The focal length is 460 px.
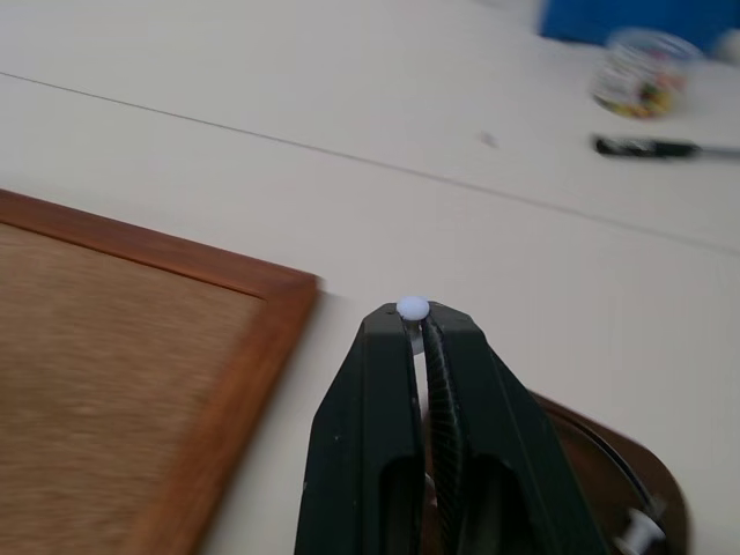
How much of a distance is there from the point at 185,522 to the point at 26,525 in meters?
0.046

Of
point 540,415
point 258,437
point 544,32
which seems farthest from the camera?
point 544,32

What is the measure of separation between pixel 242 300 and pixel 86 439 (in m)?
0.074

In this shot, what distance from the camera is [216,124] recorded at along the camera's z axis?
1.010 ft

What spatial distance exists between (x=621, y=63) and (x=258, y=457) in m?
0.382

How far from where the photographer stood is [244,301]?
0.190 m

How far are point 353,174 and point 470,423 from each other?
23.9 centimetres

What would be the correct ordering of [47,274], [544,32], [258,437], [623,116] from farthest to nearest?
1. [544,32]
2. [623,116]
3. [47,274]
4. [258,437]

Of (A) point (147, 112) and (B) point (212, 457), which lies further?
(A) point (147, 112)

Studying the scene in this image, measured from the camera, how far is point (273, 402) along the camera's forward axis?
0.176 meters

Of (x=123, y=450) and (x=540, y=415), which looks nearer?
(x=540, y=415)

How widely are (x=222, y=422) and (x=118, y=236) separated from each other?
10.9 cm

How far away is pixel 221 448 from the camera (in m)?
0.150

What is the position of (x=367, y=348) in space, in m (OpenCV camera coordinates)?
(0.001, 0.012, 0.076)

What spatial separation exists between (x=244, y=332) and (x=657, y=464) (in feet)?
0.519

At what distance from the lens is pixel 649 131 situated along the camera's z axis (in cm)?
35.3

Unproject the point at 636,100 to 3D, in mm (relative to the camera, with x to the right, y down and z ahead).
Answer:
(216, -141, 354)

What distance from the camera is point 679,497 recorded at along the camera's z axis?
0.150 meters

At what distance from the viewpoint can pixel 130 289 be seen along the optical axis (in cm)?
19.1

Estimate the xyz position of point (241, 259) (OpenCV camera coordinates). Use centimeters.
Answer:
(-5.5, -0.8, 20.4)

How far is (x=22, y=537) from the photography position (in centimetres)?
13.1

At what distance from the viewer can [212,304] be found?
0.189m

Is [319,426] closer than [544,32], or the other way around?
[319,426]
